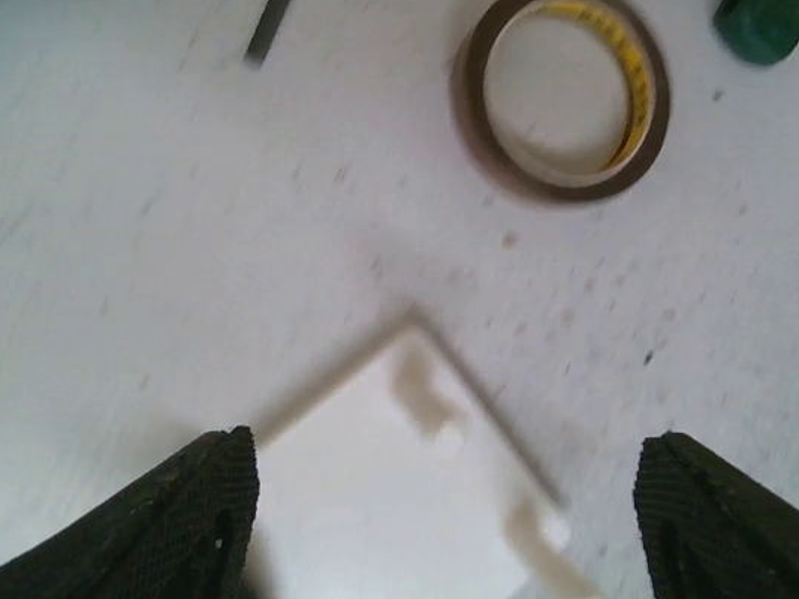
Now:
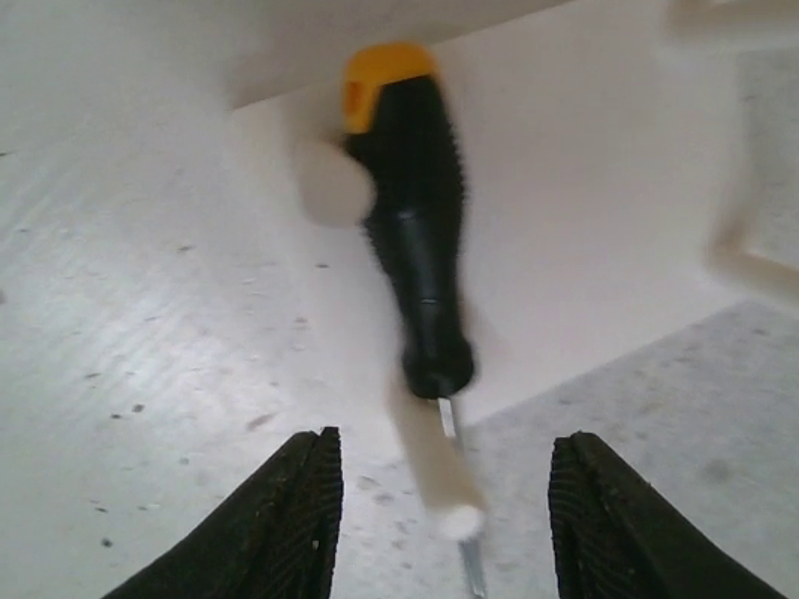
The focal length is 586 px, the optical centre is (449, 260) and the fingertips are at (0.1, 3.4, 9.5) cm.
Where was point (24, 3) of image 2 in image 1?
out of view
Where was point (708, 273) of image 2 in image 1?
[511, 549]
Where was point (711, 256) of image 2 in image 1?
[509, 538]
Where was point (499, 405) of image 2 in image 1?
out of view
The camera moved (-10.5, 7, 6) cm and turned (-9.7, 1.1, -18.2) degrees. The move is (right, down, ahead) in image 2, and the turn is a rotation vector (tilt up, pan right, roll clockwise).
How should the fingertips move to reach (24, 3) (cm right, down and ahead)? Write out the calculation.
In image 1: out of view, so can't triangulate
Depth by eye ≈ 14.7 cm
Right of the camera = (x - centre x) × depth / focal length = (24 - 449) × 14.7 / 586 = -10.7 cm
Down from the camera = (y - centre y) × depth / focal length = (3 - 260) × 14.7 / 586 = -6.4 cm
From the fingertips = (right, down, depth) - fingertips = (-10.7, -6.4, 14.7) - (0.1, 3.4, 9.5) = (-10.8, -9.8, 5.2) cm
If I closed now, would that point be between the fingertips? no
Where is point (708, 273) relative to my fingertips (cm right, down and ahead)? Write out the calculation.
In image 1: (511, 549)
Lens distortion: small
Corrected for the turn = (511, 549) rotated by (9.7, -1.1, 18.2) degrees = (424, 438)
Disparity in x = 424 - 708 = -284 px
Pixels from centre = 424 - 449 = -25 px
Depth = (focal length × move right - pixels from centre × move ahead) / disparity = (586 × (-10.5) - (-25) × 6) / (-284) = (-6153 - (-150)) / (-284) = -6003 / (-284) = 21.1 cm
Right of the camera = (x - centre x) × depth / focal length = (708 - 449) × 21.1 / 586 = 9.3 cm
Down from the camera = (y - centre y) × depth / focal length = (273 - 260) × 21.1 / 586 = 0.5 cm
From the fingertips = (right, down, depth) - fingertips = (9.3, 0.5, 21.1) - (0.1, 3.4, 9.5) = (9.2, -2.9, 11.6) cm
If I closed now, would that point be between the fingertips? no
